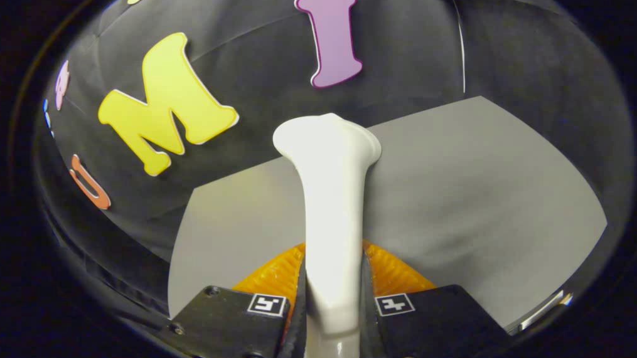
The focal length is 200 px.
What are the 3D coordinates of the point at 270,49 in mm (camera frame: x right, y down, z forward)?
(-116, -319, 346)

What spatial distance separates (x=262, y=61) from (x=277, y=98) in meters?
0.114

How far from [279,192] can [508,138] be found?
0.276 metres

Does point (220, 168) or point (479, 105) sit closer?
point (479, 105)

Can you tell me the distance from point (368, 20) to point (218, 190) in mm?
540

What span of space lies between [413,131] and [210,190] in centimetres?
29.6

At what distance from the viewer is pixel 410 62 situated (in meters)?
0.415

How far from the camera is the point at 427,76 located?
17.28 inches

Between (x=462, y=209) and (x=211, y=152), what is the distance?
53.6 centimetres

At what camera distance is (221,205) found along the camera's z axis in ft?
0.787

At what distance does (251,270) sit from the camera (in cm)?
16.0

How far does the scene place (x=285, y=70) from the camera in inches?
15.54

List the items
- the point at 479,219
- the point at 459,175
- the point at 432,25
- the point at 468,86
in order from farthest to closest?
the point at 468,86, the point at 432,25, the point at 459,175, the point at 479,219

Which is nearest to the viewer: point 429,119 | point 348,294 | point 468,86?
point 348,294

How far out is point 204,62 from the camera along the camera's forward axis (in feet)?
1.026

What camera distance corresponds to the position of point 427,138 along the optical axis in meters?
0.200

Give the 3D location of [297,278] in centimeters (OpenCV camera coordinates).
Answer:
(-1.3, 6.3, 9.9)

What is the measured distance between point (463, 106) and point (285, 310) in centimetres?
32.4

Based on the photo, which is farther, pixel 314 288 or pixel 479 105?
pixel 479 105

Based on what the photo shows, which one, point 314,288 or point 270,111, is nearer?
point 314,288

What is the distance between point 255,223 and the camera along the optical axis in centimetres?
20.0

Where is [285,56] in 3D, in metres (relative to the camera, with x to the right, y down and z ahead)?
(-0.082, -0.311, 0.368)

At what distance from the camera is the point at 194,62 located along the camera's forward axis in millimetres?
302
